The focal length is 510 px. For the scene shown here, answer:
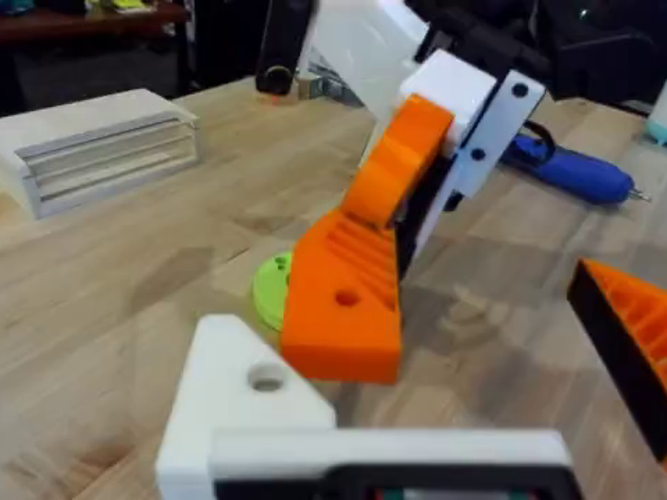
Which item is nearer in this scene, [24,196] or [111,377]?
[111,377]

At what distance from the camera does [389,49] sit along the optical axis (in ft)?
0.927

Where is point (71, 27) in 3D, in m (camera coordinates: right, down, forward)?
(-0.664, -0.566, 1.291)

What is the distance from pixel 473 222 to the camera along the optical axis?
1.739 ft

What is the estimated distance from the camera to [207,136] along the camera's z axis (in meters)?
0.627

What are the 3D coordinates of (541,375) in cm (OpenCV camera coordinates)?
(15.3, 9.2, 37.0)

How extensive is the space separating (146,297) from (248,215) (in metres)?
0.140

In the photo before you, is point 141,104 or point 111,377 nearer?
point 111,377

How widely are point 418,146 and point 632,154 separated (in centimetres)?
66.3

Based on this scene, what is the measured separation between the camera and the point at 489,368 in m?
0.371

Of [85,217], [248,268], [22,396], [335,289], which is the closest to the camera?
[335,289]

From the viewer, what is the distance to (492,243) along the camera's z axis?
50.3 centimetres

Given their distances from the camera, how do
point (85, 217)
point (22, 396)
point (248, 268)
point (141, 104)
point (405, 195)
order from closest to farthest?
point (405, 195), point (22, 396), point (248, 268), point (85, 217), point (141, 104)

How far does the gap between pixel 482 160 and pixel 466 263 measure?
0.729ft

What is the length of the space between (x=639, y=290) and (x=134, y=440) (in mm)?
277

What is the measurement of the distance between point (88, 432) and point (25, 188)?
24.7 centimetres

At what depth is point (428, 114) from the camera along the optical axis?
19.5cm

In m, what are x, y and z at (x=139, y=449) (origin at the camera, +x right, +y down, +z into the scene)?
(-0.113, 0.117, 0.296)

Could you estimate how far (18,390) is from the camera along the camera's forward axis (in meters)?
0.318

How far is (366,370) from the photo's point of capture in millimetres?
153

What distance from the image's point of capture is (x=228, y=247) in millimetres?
456

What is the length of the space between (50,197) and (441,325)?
37.1 cm

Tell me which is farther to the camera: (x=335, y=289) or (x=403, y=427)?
(x=403, y=427)
